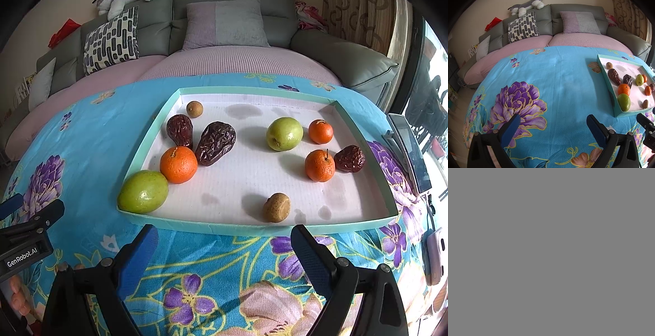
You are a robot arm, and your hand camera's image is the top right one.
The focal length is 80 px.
> Need depth of the blue flowered cloth located at (x=564, y=84) from the camera. Say it as you would aloud.
eight inches
> Depth to the shallow teal-rimmed cardboard tray located at (x=614, y=105), please. Say it as you would aloud.
five inches
> For this image, is the camera closer to point (x=615, y=51) or not, when compared with point (x=587, y=145)? True or false?
false
> Can you tell how far point (x=540, y=100) is from the camera? Say it as you would aloud.
seven inches
> What's the camera depth reading for point (x=506, y=89)? Say it as you would aloud.
nine inches
